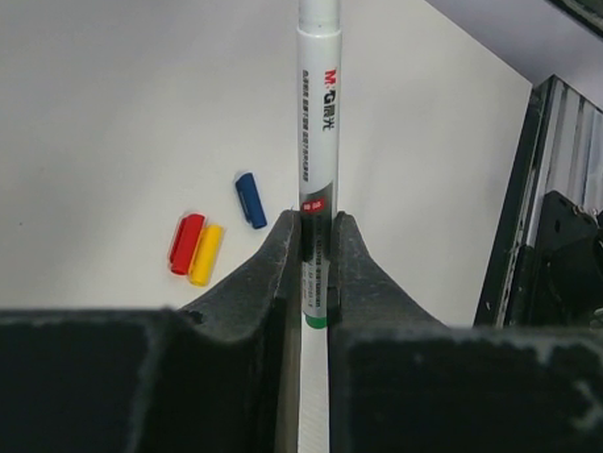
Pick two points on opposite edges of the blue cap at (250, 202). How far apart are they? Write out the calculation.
True size: about 4.1 cm
Edge pixels: (242, 175), (258, 228)
Size in the image = sqrt((258 - 242)^2 + (228 - 175)^2) = 55 px
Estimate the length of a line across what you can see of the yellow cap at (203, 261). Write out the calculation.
True size: about 4.2 cm
Edge pixels: (196, 285), (214, 226)
Size in the image = sqrt((214 - 196)^2 + (285 - 226)^2) = 62 px
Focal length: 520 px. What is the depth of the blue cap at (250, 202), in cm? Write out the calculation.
Depth = focal length * true size / size in the image = 520 * 4.1 / 55 = 38.8 cm
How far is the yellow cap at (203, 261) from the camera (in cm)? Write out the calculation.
Depth = focal length * true size / size in the image = 520 * 4.2 / 62 = 35.2 cm
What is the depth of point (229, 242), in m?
0.363
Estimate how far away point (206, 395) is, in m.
0.051
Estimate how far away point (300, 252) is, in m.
0.140
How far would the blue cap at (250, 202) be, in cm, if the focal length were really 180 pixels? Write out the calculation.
Depth = focal length * true size / size in the image = 180 * 4.1 / 55 = 13.4 cm
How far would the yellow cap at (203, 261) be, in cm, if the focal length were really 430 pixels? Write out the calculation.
Depth = focal length * true size / size in the image = 430 * 4.2 / 62 = 29.1 cm
